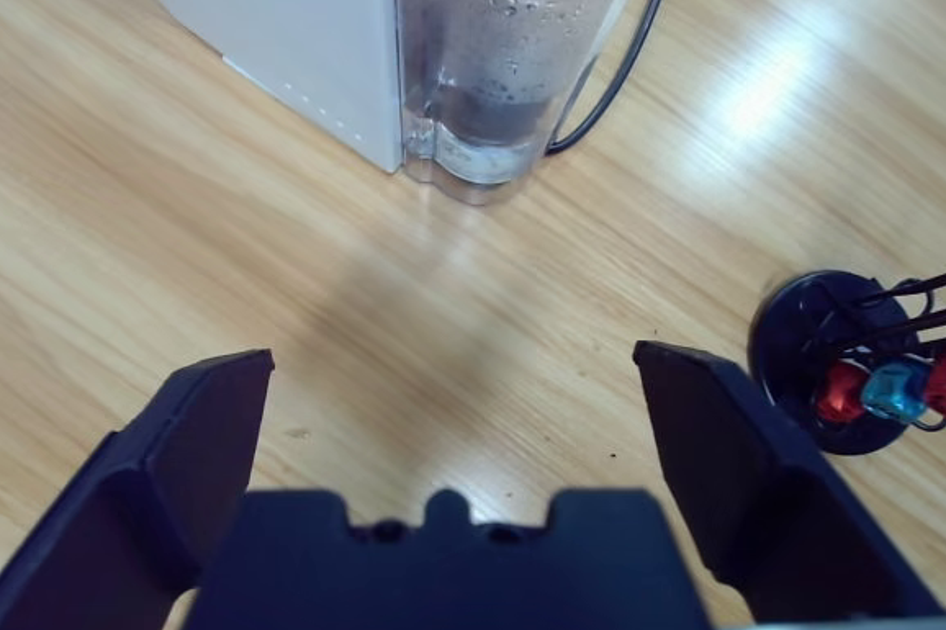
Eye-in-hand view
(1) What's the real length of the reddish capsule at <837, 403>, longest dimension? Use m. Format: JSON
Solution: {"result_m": 0.033}
